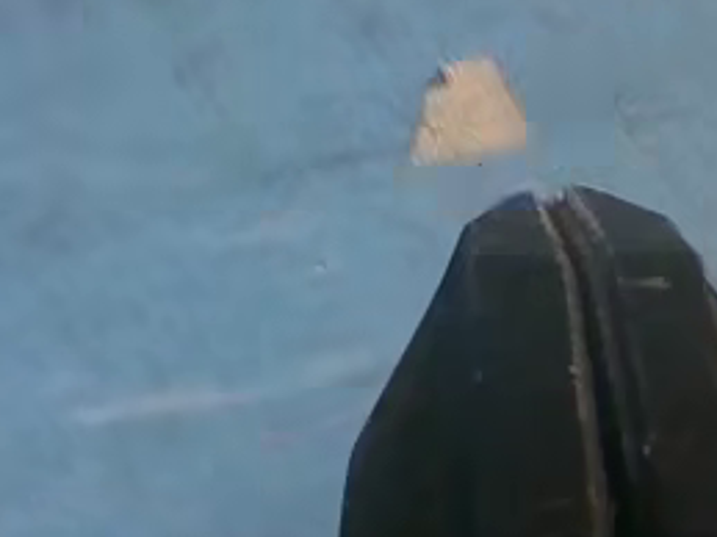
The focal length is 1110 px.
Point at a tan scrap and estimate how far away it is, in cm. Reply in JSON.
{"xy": [466, 114], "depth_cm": 21.8}
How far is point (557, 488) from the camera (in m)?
0.061
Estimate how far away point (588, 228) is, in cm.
8.9
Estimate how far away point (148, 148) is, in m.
0.192
